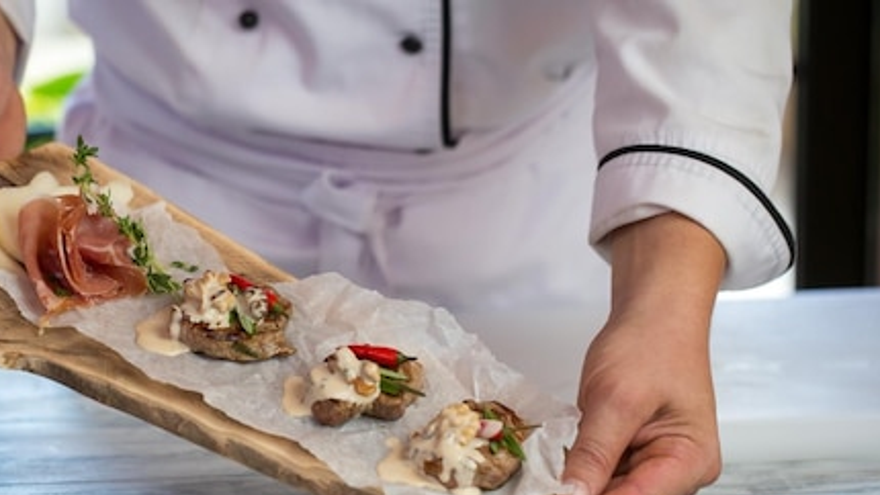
[INFO] the white paper liner actual length: 0.3 meters.
[INFO] direct distance the white paper liner near x=312, y=344–the rustic wood board near x=170, y=401: 0.1 meters.
[INFO] the sliced pear near x=13, y=207 camera distance: 1.5 meters.
